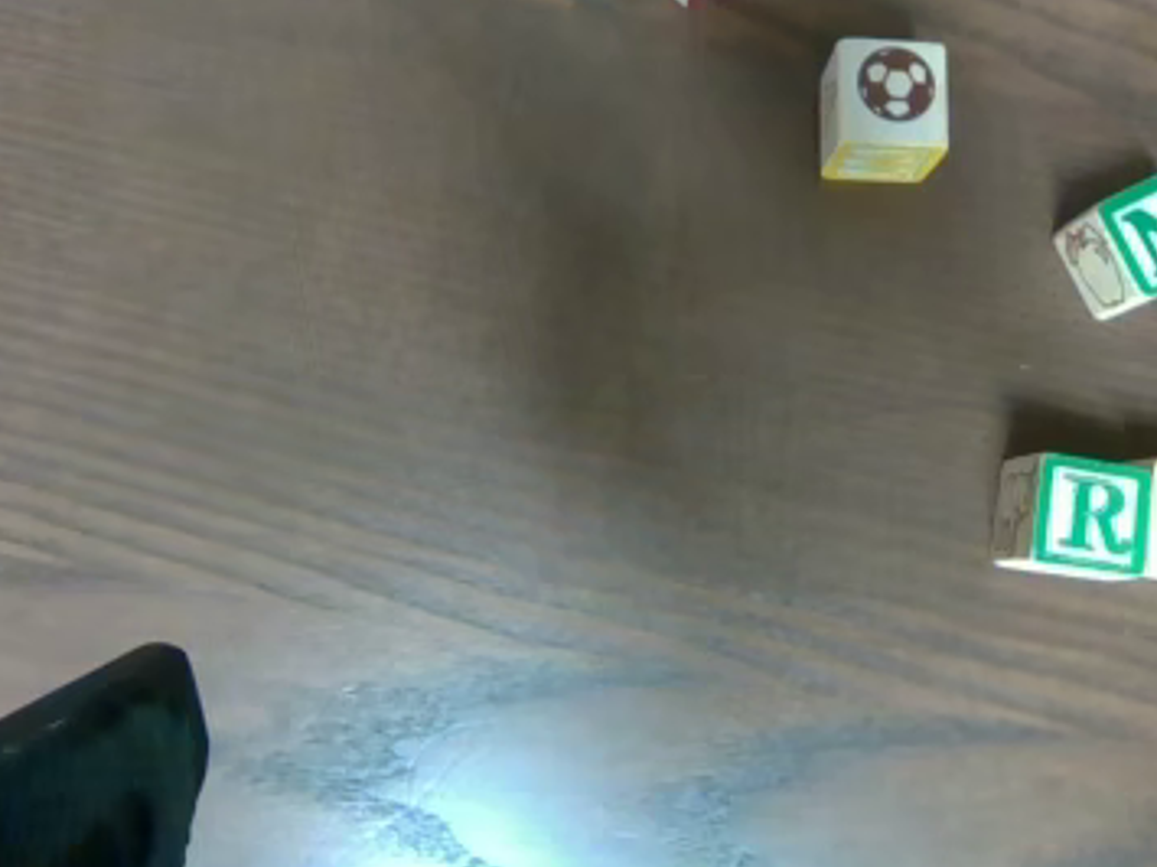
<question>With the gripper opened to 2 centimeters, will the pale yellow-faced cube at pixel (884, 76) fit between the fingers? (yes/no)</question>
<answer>No</answer>
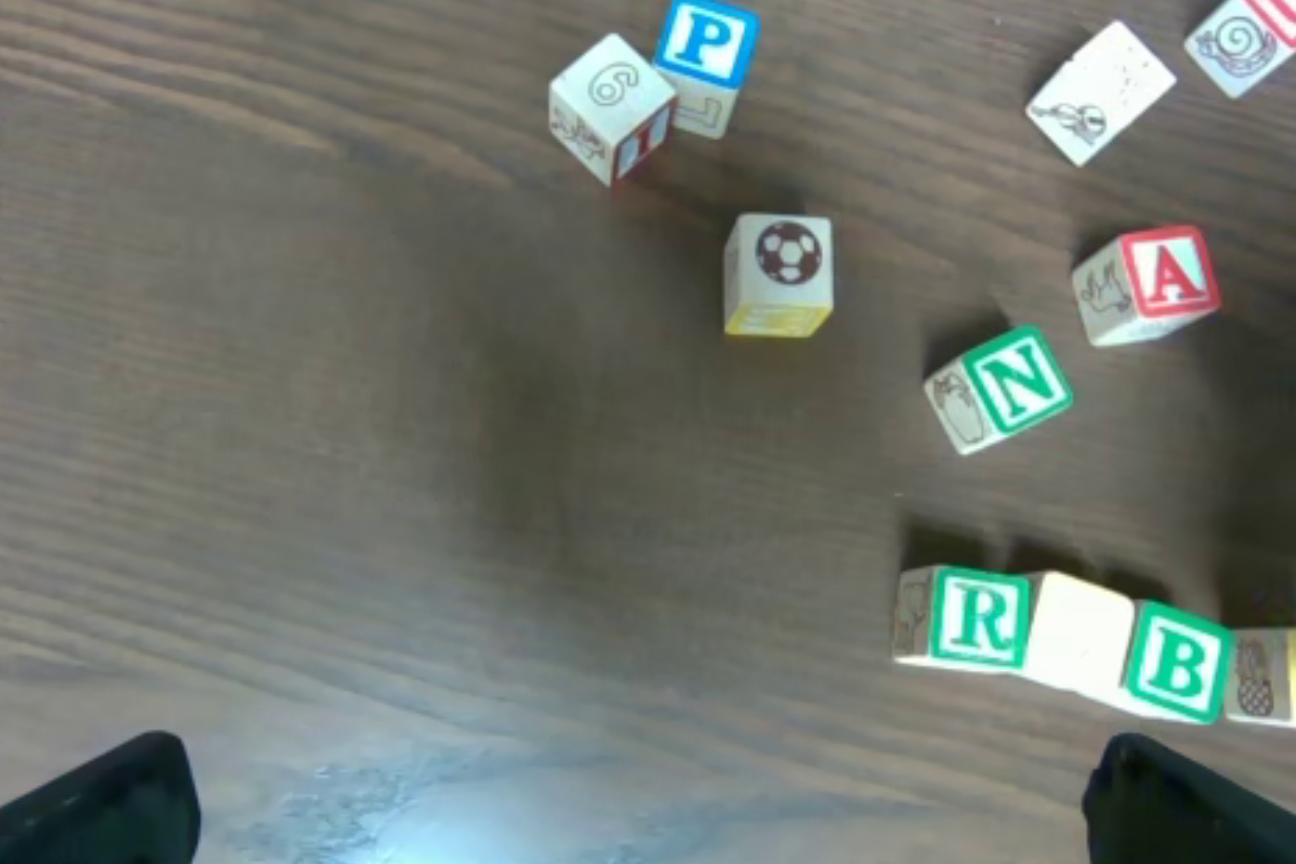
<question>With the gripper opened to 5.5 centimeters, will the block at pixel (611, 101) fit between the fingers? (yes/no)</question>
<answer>Yes</answer>
